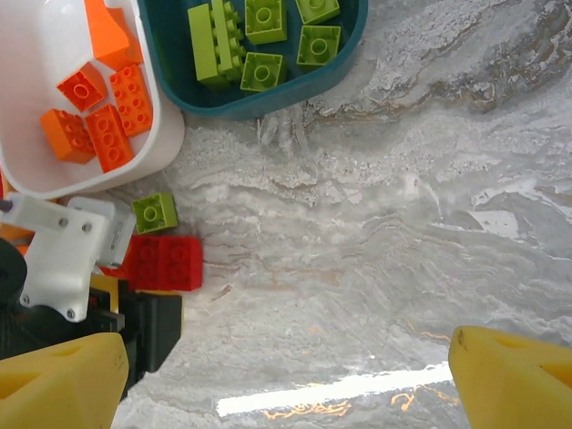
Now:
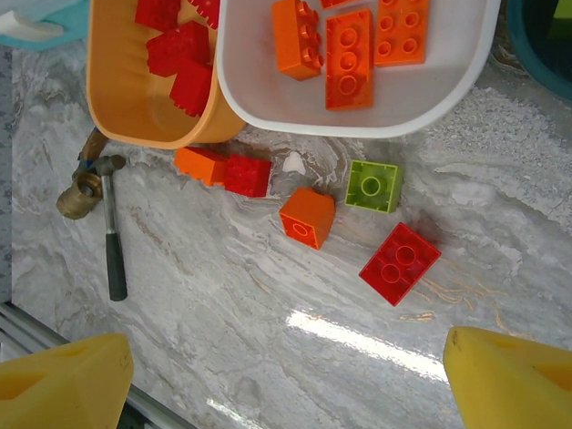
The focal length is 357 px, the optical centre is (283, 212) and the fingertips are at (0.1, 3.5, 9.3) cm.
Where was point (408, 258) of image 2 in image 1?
[182, 254]
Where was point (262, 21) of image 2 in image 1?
[37, 130]
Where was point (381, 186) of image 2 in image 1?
[156, 210]
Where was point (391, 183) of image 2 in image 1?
[160, 206]
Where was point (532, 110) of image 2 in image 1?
[225, 131]
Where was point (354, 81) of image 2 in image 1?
[117, 150]
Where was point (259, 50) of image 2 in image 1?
[42, 149]
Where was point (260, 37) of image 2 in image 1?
[38, 142]
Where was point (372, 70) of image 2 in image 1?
[127, 140]
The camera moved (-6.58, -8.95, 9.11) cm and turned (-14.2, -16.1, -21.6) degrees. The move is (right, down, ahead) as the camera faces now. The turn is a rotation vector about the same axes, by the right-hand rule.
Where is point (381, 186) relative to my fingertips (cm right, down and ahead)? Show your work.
In image 1: (156, 210)
Lens distortion: small
With the camera's turn undone = (156, 210) rotated by (14.2, 16.1, 21.6) degrees = (282, 95)
Disparity in x = 282 - 381 = -99 px
Pixels from centre = 282 - 283 = -1 px
Depth = (focal length · move right - pixels from centre · move ahead) / disparity = (357 · (-6.58) - (-1) · 9.11) / (-99) = (-2349.06 - (-9.11)) / (-99) = -2339.95 / (-99) = 23.6 cm
Right of the camera = (x - centre x) · depth / focal length = (381 - 283) · 23.6 / 357 = 6.5 cm
Down from the camera = (y - centre y) · depth / focal length = (186 - 212) · 23.6 / 357 = -1.7 cm
From the fingertips = (right, down, depth) - fingertips = (6.5, -1.7, 23.6) - (0.1, 3.5, 9.3) = (6.4, -5.2, 14.3) cm
Would the fingertips close on that exact spot? no
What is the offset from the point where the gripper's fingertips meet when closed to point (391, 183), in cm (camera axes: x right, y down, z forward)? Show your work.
In image 1: (160, 206)
Lens distortion: small
With the camera's turn undone = (160, 206) rotated by (14.2, 16.1, 21.6) degrees = (287, 93)
Disparity in x = 287 - 391 = -104 px
Pixels from centre = 287 - 283 = 4 px
Depth = (focal length · move right - pixels from centre · move ahead) / disparity = (357 · (-6.58) - 4 · 9.11) / (-104) = (-2349.06 - 36.44) / (-104) = -2385.5 / (-104) = 22.9 cm
Right of the camera = (x - centre x) · depth / focal length = (391 - 283) · 22.9 / 357 = 6.9 cm
Down from the camera = (y - centre y) · depth / focal length = (183 - 212) · 22.9 / 357 = -1.9 cm
From the fingertips = (right, down, depth) - fingertips = (6.9, -1.9, 22.9) - (0.1, 3.5, 9.3) = (6.8, -5.4, 13.6) cm
Would the fingertips close on that exact spot? no
